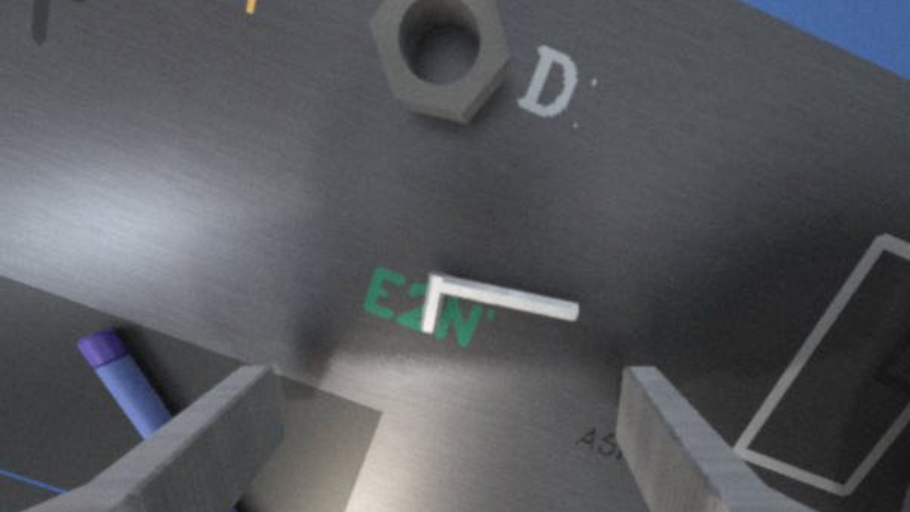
[INFO] TCP lateral offset to the pen near (153,417): Left by 8.9 cm
[INFO] nearest to gripper (the nut near (427,9) | the hex key near (488,294)): The hex key
[INFO] left/right shift for pixel (507,162): Right by 1.6 cm
